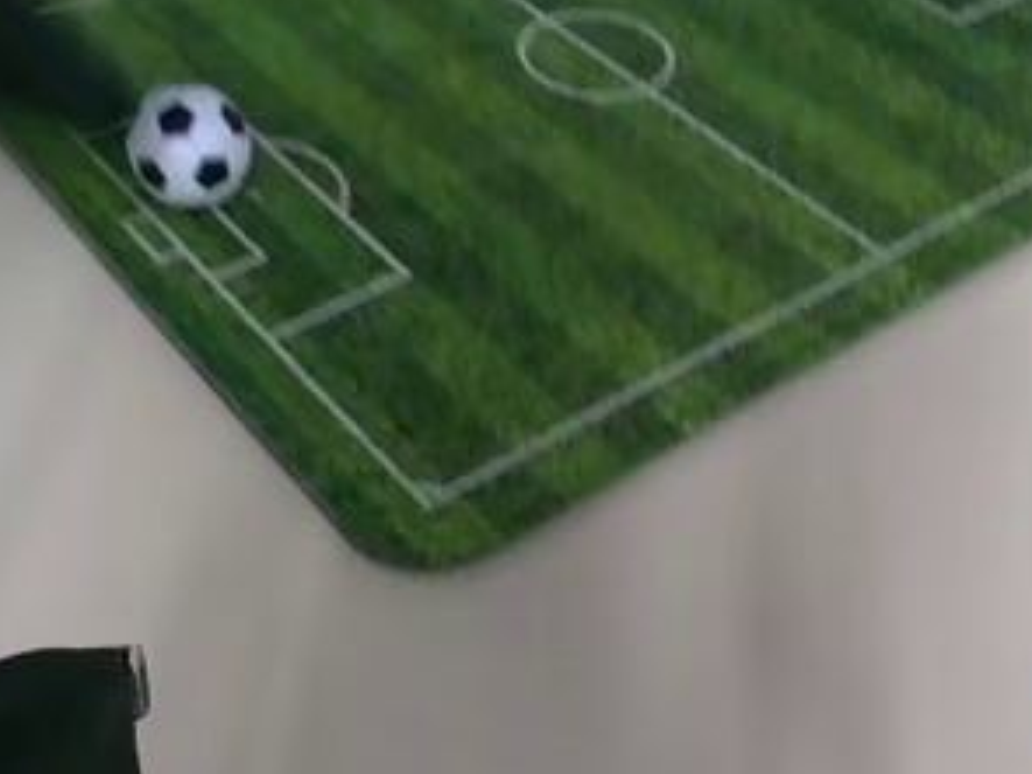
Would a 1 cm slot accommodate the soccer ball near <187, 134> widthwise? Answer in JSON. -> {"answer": false}
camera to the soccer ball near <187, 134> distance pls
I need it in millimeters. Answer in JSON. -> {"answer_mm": 263}
